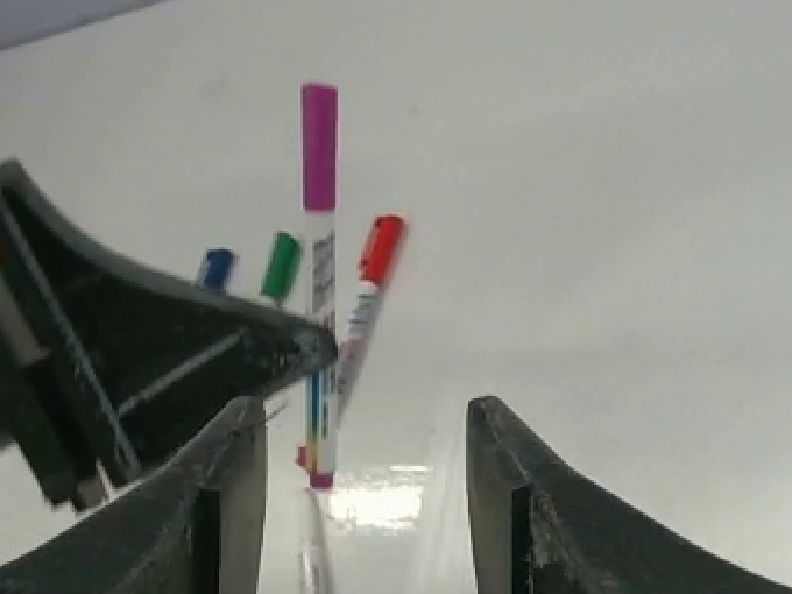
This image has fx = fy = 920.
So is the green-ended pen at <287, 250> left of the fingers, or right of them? left
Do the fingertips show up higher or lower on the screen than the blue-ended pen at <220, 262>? lower
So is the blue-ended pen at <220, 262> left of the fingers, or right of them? left
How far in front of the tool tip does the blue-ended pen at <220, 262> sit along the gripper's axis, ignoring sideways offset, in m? approx. 0.275 meters
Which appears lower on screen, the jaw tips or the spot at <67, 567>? the spot at <67, 567>
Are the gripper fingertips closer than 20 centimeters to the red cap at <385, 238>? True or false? false
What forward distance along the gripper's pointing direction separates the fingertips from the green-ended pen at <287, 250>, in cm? approx. 26.6 centimeters
